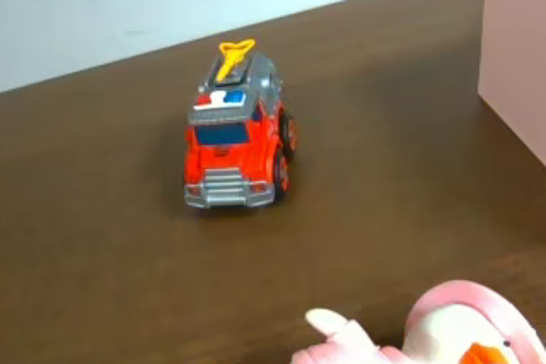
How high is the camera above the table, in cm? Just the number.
22.6
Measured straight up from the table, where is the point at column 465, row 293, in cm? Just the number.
4.4
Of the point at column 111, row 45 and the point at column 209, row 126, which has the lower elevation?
point at column 111, row 45
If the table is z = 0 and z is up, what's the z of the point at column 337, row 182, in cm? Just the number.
0.0
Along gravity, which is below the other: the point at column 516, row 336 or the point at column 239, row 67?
point at column 516, row 336
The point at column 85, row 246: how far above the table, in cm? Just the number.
0.0
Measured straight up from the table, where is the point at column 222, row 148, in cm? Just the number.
4.8
